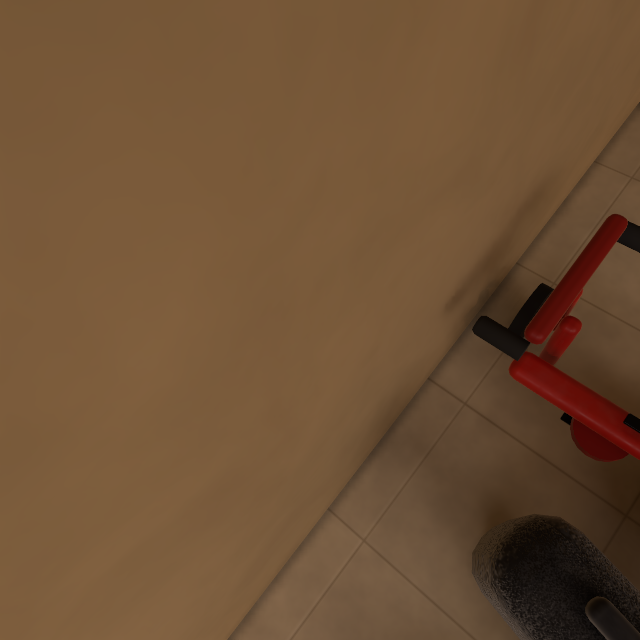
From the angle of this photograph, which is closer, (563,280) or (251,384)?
(251,384)

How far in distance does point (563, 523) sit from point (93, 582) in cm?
89.9

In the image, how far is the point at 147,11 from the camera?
0.300 m

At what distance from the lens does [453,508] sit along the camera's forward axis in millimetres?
1595

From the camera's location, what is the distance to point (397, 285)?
3.109ft

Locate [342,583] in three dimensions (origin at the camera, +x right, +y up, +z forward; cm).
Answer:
(6.9, -81.1, 156.9)

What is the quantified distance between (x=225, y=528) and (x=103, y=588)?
0.290 meters

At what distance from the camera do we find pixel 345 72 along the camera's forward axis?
18.79 inches

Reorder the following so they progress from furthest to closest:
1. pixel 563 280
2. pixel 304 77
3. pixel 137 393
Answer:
pixel 563 280, pixel 137 393, pixel 304 77

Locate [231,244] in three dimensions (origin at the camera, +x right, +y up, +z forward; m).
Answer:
(-0.085, 0.072, 0.487)

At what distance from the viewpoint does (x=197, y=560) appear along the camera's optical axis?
0.928 metres

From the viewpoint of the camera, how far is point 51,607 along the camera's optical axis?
23.82 inches

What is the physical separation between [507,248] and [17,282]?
1.498m

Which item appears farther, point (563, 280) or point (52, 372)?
point (563, 280)

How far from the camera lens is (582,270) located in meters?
1.196

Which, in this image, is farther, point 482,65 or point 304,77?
point 482,65

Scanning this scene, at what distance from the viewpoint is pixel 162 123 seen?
35.1 centimetres

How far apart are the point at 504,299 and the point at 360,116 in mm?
1444

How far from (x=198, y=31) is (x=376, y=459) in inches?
60.40

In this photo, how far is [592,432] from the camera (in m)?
1.378

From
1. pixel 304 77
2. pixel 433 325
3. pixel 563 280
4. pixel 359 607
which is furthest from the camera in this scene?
pixel 359 607

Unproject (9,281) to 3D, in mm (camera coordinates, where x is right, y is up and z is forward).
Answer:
(-200, 25, 328)

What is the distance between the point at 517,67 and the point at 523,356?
2.622 ft
